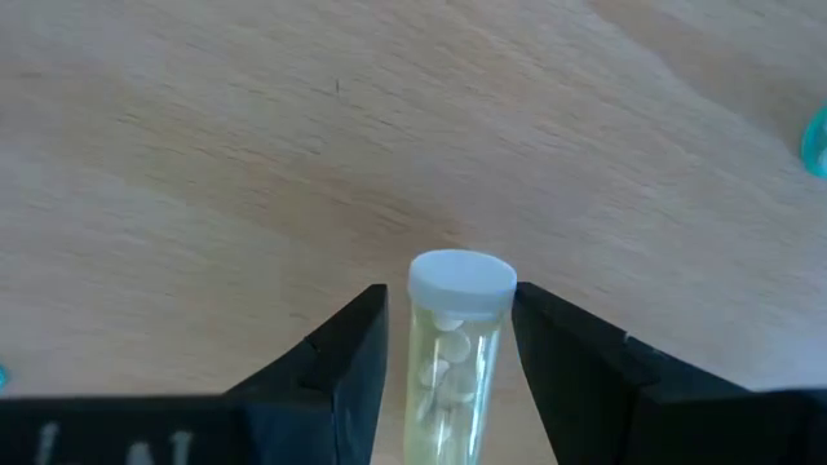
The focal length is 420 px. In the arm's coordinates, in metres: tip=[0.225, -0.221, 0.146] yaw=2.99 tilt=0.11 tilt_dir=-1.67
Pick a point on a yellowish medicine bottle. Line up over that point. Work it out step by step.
Yellowish medicine bottle: at (455, 342)
Going straight down, the gripper lands at: (453, 303)
Gap right in the image ≈ 0.000 m
Gap up in the image ≈ -0.009 m
Image right, in the arm's axes = (cos(yaw), sin(yaw)) = (cos(2.99), sin(2.99)) = (-0.989, 0.151)
Image up, in the arm's axes = (-sin(yaw), cos(yaw)) = (-0.151, -0.989)
Move = gap right × image right + gap up × image up = 0.000 × (-0.989, 0.151) + (-0.009) × (-0.151, -0.989) = (0.001, 0.009) m
Goal = tip + move = (0.225, -0.221) + (0.001, 0.009) = (0.226, -0.212) m
Distance to move = √(0.001² + 0.009²) = 0.009 m
Lined up before moving (within 0.02 m)? 0.009 < 0.02, so yes
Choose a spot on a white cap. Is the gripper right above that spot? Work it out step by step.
White cap: at (461, 275)
Going straight down, the gripper lands at: (453, 303)
Gap right in the image ≈ 0.002 m
Gap up in the image ≈ 0.007 m
Image right, in the arm's axes = (cos(yaw), sin(yaw)) = (cos(2.99), sin(2.99)) = (-0.989, 0.151)
Image up, in the arm's axes = (-sin(yaw), cos(yaw)) = (-0.151, -0.989)
Move = gap right × image right + gap up × image up = 0.002 × (-0.989, 0.151) + 0.007 × (-0.151, -0.989) = (-0.003, -0.007) m
Goal = tip + move = (0.225, -0.221) + (-0.003, -0.007) = (0.222, -0.228) m
Distance to move = √((-0.003)² + (-0.007)²) = 0.008 m
Lined up (within 0.02 m)? 0.008 < 0.02, so yes
